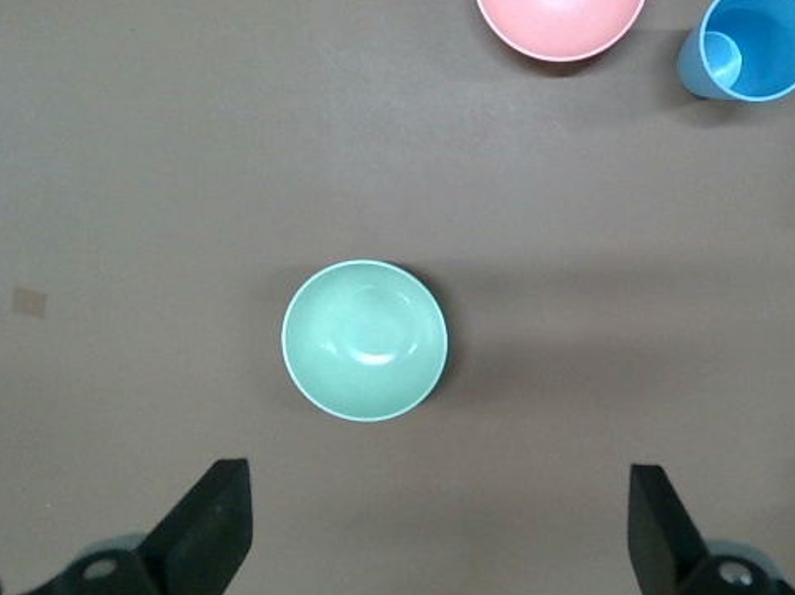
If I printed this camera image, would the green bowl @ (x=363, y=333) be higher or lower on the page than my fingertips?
higher
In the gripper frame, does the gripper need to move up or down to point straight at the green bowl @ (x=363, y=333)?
down
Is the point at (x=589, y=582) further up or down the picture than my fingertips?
down
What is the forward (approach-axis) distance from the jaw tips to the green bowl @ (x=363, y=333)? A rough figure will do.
0.40 m
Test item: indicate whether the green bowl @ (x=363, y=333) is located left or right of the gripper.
left
